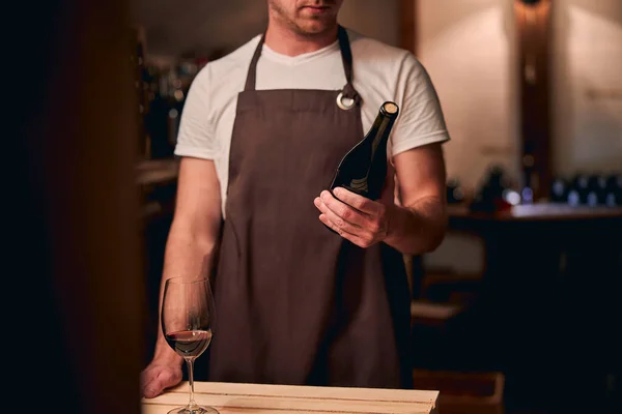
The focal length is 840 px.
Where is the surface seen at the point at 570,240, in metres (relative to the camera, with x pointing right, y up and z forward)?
(1.40, -0.18, 4.52)

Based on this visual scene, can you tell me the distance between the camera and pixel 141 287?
1.85 ft

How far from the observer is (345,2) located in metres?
5.53

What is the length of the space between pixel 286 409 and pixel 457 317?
253 cm

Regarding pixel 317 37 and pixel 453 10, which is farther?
pixel 453 10

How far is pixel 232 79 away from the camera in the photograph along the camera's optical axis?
6.83ft

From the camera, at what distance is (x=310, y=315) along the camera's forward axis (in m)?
1.95

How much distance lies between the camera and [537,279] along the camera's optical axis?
183 inches

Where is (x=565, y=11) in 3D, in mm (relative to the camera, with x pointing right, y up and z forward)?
(1635, 1255, 5379)

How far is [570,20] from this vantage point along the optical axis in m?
5.39

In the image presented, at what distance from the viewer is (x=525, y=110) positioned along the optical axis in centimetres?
545

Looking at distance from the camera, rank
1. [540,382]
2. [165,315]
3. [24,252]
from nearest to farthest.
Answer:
[24,252], [165,315], [540,382]

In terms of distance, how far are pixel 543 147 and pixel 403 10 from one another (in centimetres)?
130

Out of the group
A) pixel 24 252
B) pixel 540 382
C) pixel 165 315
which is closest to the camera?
pixel 24 252

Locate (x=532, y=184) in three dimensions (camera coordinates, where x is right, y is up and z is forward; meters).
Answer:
(1.43, 0.14, 5.41)

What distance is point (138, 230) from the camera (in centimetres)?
56

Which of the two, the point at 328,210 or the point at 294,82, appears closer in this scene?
the point at 328,210

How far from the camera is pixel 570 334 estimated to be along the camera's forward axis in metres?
4.44

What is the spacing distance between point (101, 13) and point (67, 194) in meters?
0.11

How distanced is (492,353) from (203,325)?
10.9ft

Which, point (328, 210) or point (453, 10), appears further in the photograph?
point (453, 10)

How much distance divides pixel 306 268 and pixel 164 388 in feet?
1.65

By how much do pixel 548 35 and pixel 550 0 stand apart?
8.9 inches
